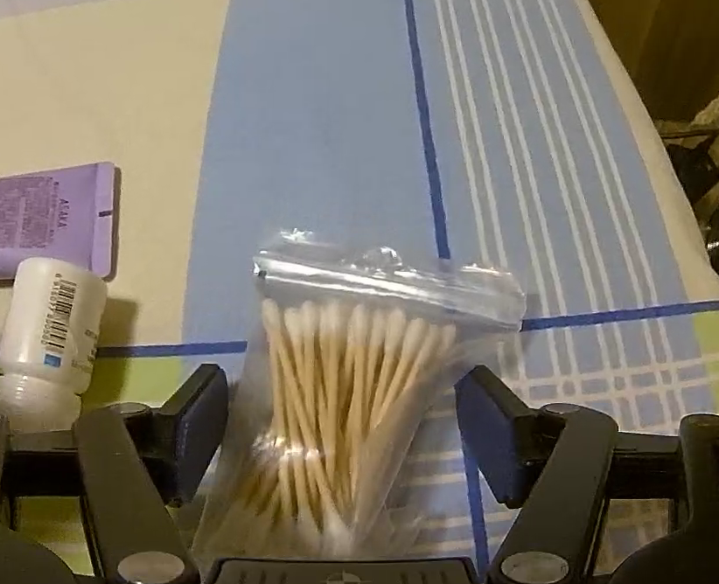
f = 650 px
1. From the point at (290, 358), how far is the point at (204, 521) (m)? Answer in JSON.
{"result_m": 0.042}
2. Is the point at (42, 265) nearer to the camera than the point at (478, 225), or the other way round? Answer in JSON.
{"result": "point at (42, 265)"}
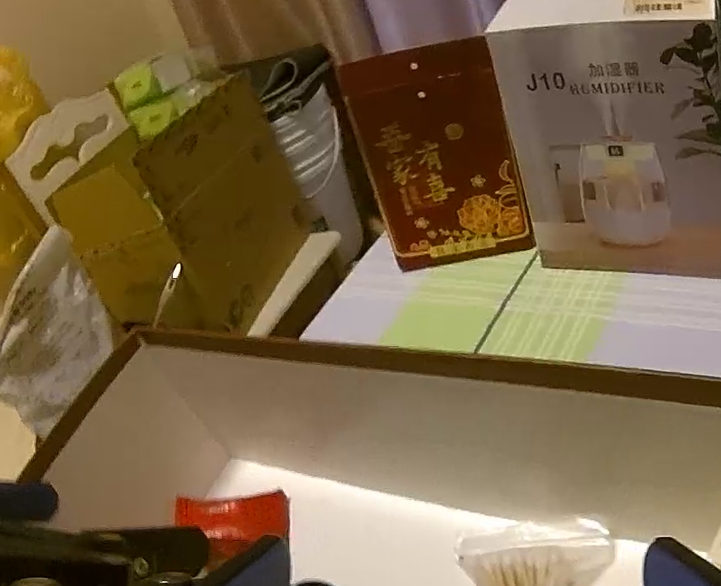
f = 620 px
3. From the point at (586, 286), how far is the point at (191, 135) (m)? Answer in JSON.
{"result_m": 0.835}
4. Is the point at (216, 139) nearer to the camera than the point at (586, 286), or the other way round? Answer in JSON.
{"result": "point at (586, 286)"}
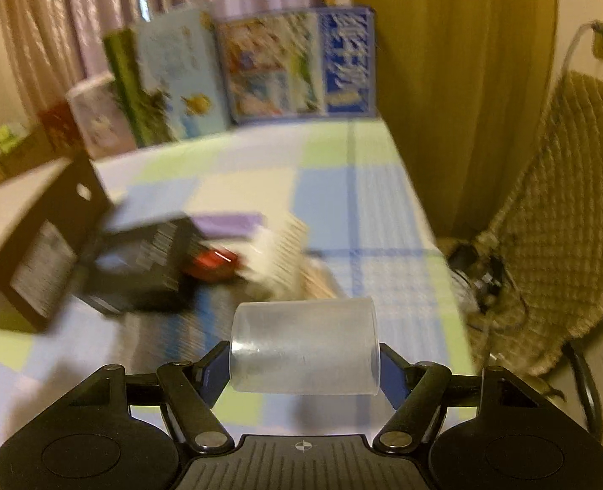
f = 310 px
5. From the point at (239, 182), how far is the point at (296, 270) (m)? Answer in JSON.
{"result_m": 0.232}
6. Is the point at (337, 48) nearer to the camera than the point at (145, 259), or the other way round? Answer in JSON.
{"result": "point at (145, 259)"}
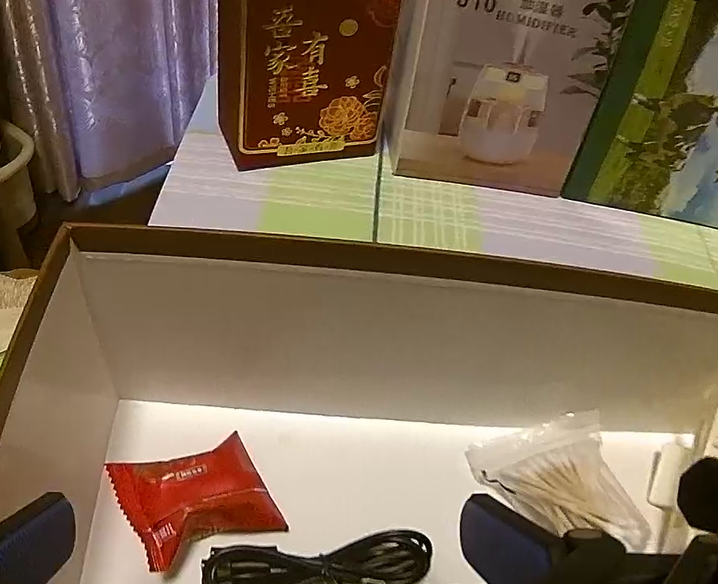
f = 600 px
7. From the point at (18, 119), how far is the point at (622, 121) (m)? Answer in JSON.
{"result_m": 1.398}
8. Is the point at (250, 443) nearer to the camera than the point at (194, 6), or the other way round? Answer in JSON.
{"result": "point at (250, 443)"}
